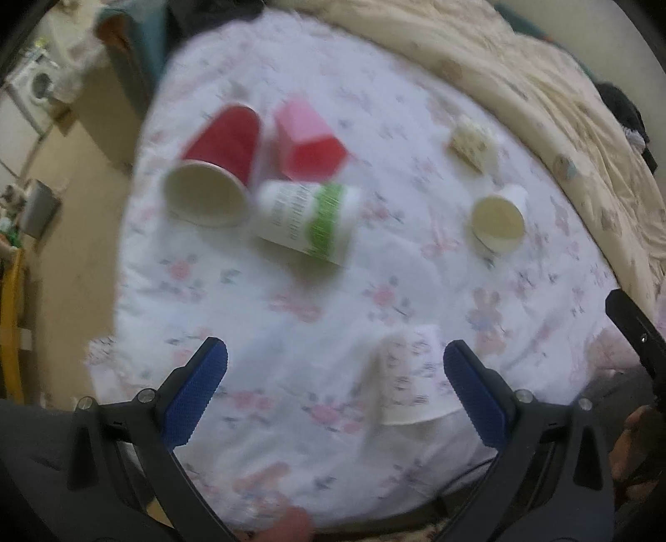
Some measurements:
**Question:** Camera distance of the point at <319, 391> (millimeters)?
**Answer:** Depth: 197 millimeters.

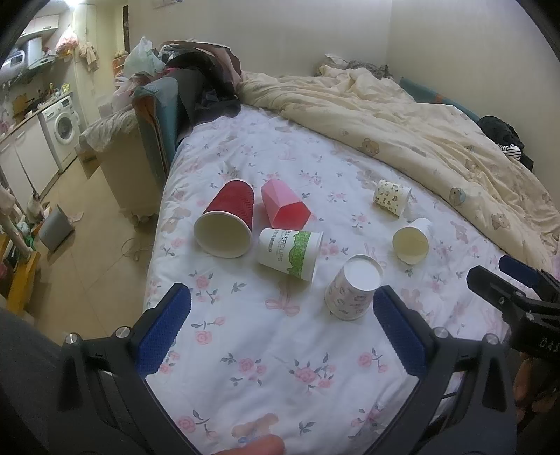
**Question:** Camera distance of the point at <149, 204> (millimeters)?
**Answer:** Depth: 847 millimeters.

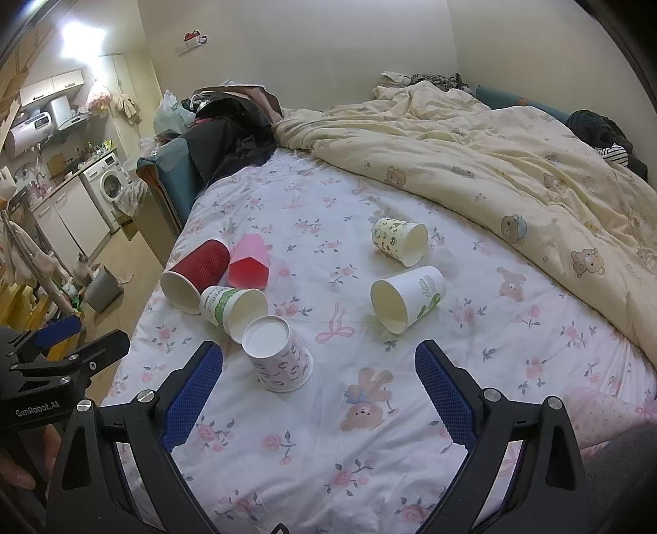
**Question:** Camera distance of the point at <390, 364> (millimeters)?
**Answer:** Depth: 269 millimeters.

